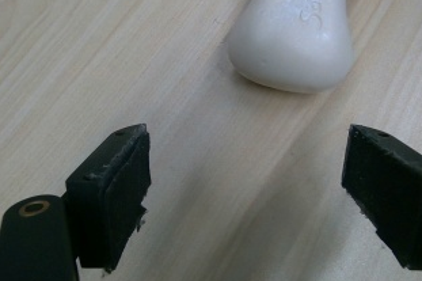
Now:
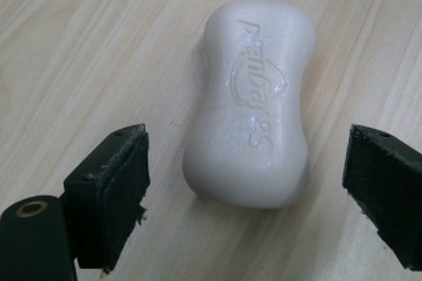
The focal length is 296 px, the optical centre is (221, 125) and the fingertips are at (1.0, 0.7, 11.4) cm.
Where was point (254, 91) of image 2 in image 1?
out of view
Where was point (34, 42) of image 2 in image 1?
out of view
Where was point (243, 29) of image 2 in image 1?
out of view
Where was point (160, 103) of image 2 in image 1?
[205, 3]
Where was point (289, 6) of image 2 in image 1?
out of view
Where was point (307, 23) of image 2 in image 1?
out of view
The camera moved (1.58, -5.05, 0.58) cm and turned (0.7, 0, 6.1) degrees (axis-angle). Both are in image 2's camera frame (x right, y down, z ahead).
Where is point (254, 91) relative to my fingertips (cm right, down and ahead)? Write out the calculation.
In image 1: out of view, so can't triangulate
Estimated depth: about 11.6 cm
Right of the camera = (x - centre x) * depth / focal length = (254 - 221) * 11.6 / 296 = 1.3 cm
Down from the camera = (y - centre y) * depth / focal length = (91 - 125) * 11.6 / 296 = -1.3 cm
From the fingertips = (right, down, depth) - fingertips = (1.3, -1.3, 11.6) - (1.0, 0.7, 11.4) = (0.3, -2.0, 0.2) cm
Would the fingertips close on that exact spot? no
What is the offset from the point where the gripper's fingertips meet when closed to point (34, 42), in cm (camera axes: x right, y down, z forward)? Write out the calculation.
In image 1: out of view, so can't triangulate
Estimated depth: about 16.7 cm
Right of the camera: about -10.7 cm
Down from the camera: about -4.7 cm
From the fingertips = (right, down, depth) - fingertips = (-10.7, -4.7, 16.7) - (1.0, 0.7, 11.4) = (-11.7, -5.4, 5.3) cm
Would the fingertips close on that exact spot? no
